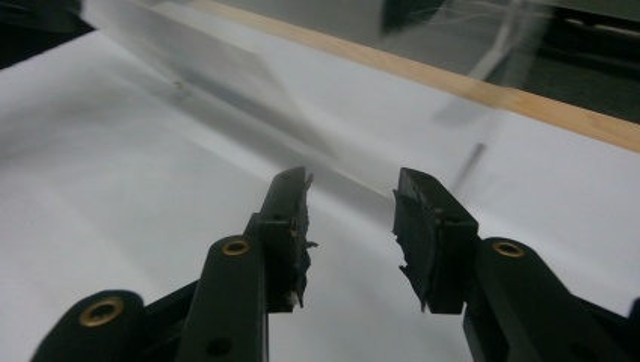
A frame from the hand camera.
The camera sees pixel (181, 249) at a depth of twenty-four centimetres.
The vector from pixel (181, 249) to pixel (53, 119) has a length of twenty-five centimetres.
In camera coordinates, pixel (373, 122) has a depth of thirty-three centimetres.
